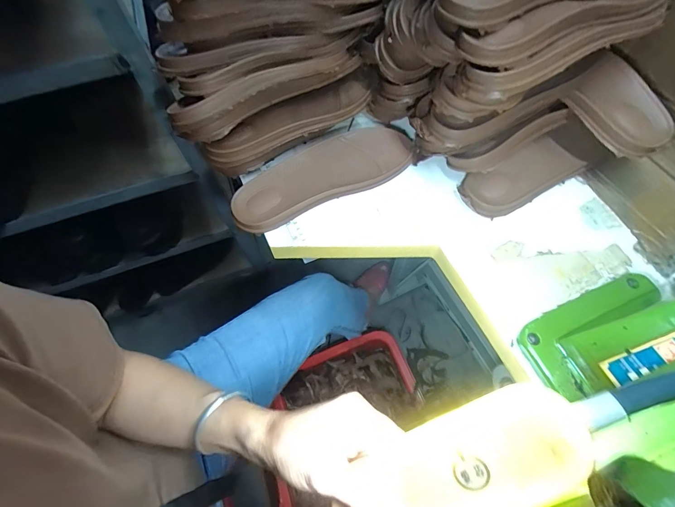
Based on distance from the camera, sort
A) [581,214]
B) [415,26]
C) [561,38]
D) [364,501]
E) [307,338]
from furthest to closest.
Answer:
[307,338] > [581,214] > [415,26] > [561,38] > [364,501]

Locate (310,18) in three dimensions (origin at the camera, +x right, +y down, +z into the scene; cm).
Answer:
(-3.4, -30.4, 44.7)

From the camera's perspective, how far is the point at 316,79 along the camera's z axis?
1.561 ft

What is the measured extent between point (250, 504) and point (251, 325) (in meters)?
0.734

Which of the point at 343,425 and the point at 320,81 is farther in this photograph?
the point at 320,81

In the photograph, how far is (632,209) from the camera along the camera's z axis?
0.487 meters

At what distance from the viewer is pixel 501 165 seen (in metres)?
0.478

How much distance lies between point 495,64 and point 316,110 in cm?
25.0

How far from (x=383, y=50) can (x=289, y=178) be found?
8.38 inches

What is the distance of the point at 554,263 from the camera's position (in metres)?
0.447

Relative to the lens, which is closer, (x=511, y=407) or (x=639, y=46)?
(x=511, y=407)

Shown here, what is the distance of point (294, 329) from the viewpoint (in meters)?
0.599

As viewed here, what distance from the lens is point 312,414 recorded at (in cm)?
25.9

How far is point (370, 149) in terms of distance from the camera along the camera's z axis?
1.703ft

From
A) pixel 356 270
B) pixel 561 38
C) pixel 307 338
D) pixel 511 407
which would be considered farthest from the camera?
pixel 356 270

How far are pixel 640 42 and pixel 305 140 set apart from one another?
495 millimetres

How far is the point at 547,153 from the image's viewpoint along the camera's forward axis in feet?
1.608

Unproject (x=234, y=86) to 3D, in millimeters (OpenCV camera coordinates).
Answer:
(-129, -210, 435)

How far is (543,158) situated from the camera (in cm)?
49.1

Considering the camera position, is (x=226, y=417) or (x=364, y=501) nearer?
(x=364, y=501)

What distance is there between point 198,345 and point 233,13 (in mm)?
477

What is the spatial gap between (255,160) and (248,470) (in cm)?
95.6

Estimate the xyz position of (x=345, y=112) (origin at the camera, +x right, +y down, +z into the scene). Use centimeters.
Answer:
(1.2, -20.3, 49.6)
